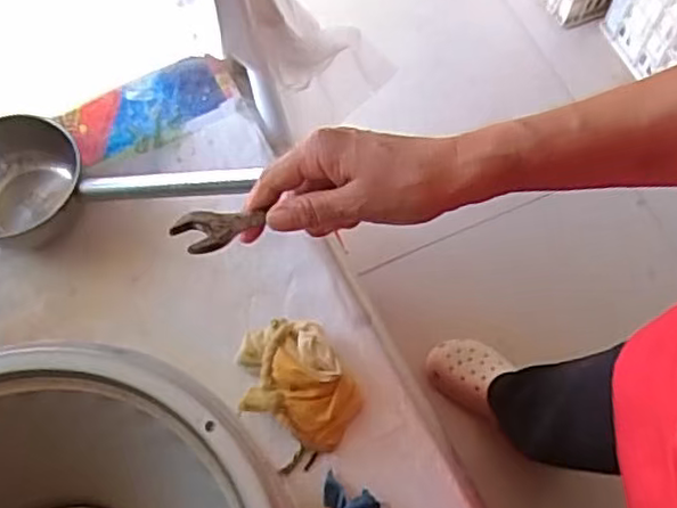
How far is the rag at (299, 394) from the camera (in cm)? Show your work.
Opposite edges: (306, 321), (307, 451)
Physical size: about 13.0 cm
Size in pixels = sqrt((307 - 306)^2 + (451 - 321)^2) = 130 px
Focal length: about 720 px
Distance = focal length * physical size / size in pixels = 720 * 13.0 / 130 = 72.0 cm
